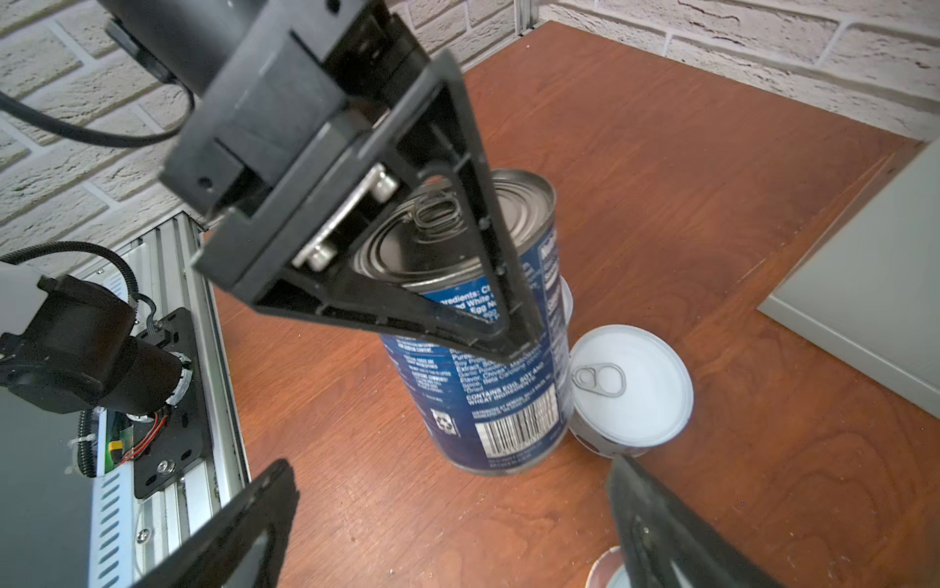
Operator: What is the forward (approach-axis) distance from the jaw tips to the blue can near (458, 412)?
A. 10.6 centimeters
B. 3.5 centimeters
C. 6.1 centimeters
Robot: B
